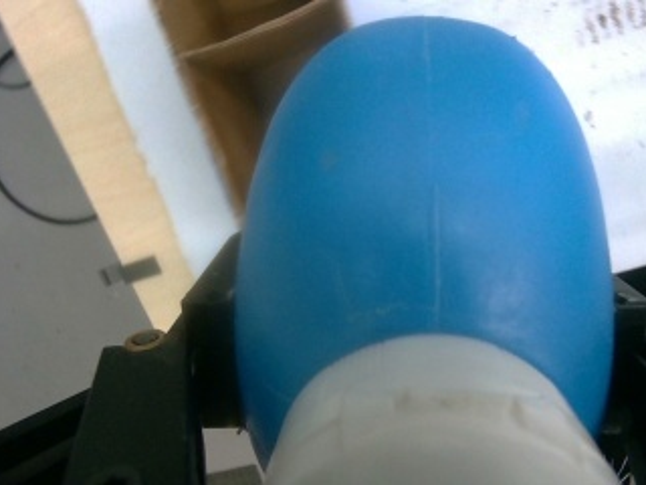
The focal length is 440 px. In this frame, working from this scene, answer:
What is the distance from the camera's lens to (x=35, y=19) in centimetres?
42.6

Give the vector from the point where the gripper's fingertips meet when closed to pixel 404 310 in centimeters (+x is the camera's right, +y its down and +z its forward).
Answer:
(-0.5, 0.2, -4.9)

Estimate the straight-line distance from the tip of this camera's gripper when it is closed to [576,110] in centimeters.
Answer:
37.4

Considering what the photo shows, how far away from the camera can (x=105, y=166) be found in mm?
465

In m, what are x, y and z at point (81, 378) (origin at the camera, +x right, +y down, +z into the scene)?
(-0.717, 0.407, 1.348)

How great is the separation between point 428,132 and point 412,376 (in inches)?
1.47

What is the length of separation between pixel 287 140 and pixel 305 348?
0.036m

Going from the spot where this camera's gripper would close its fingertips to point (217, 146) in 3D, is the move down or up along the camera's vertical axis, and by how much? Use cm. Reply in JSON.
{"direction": "up", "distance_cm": 6.5}

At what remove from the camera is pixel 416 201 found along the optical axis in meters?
0.066

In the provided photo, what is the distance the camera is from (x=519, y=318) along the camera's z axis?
0.064 meters

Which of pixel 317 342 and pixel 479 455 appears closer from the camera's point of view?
pixel 479 455

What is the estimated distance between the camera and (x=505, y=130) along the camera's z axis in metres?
0.069

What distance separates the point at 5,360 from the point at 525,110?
1645mm

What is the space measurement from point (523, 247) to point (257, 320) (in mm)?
45

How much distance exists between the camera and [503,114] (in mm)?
70

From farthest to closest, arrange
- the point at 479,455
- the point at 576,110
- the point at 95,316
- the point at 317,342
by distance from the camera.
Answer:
the point at 95,316 → the point at 576,110 → the point at 317,342 → the point at 479,455

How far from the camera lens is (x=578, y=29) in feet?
1.209

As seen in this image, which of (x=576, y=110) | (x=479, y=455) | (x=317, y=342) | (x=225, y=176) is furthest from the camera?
(x=576, y=110)

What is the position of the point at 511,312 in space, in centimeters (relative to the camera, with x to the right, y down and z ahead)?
(2.8, 1.0, 6.3)

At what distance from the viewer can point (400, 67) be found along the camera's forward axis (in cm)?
7.4

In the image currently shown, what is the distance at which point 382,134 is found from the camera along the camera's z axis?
0.070 m

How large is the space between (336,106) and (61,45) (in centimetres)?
46.7

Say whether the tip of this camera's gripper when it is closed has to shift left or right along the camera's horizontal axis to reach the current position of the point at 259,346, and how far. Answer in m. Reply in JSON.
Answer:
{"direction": "left", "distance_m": 0.028}

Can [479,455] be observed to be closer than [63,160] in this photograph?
Yes

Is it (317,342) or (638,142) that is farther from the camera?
(638,142)

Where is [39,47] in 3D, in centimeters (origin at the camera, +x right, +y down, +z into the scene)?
(-27.0, -18.6, 43.5)

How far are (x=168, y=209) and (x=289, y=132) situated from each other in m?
0.407
